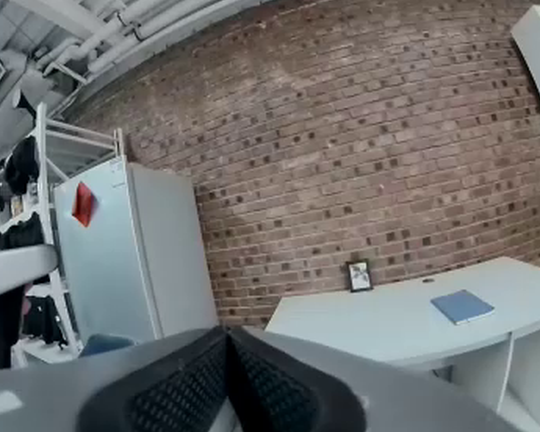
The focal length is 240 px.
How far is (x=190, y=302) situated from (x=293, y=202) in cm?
71.4

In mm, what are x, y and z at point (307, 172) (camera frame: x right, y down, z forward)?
(195, -219, 1213)

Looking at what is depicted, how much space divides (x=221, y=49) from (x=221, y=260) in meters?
1.32

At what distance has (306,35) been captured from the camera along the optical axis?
3.880 ft

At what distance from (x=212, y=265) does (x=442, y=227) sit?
4.066ft

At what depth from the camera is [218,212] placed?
1.32 meters

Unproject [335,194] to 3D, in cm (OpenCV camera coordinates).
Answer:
(33.1, -10.5, 119.0)

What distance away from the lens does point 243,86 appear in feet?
4.16

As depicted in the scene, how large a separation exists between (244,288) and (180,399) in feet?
4.22

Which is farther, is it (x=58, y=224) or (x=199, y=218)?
(x=199, y=218)

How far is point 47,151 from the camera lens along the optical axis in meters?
1.06

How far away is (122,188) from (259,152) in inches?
29.21

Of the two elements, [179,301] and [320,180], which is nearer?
[179,301]

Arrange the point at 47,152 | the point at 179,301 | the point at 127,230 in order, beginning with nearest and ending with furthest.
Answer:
the point at 127,230
the point at 179,301
the point at 47,152

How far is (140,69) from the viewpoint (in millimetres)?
1431

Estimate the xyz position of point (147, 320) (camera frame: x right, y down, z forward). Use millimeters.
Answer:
(-428, 382, 740)

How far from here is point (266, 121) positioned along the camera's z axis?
1.25 meters

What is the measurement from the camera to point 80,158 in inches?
53.18

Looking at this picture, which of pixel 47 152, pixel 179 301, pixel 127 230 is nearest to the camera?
pixel 127 230

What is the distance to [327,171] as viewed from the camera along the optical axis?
3.914 ft

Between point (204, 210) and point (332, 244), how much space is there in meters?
0.73

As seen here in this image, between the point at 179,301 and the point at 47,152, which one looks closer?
the point at 179,301

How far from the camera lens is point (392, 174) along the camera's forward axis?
3.705ft
